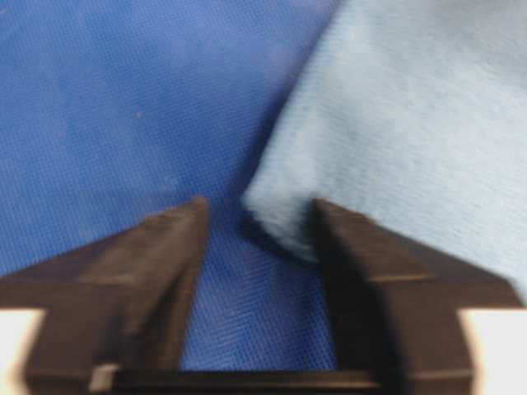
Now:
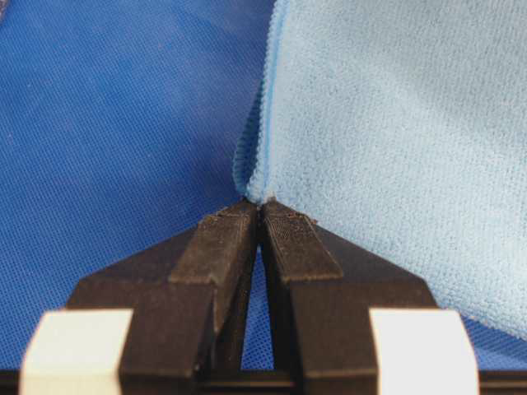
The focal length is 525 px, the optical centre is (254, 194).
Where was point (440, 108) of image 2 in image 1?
out of view
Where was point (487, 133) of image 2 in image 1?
out of view
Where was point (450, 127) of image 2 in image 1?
out of view
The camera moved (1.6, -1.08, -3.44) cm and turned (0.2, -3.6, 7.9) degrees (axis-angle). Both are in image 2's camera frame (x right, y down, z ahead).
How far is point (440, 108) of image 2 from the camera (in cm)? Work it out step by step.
Match in image 1: out of view, so can't triangulate
Depth by eye ≈ 17.3 cm
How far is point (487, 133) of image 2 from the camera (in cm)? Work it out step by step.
Match in image 1: out of view, so can't triangulate
Depth by eye ≈ 17.1 cm
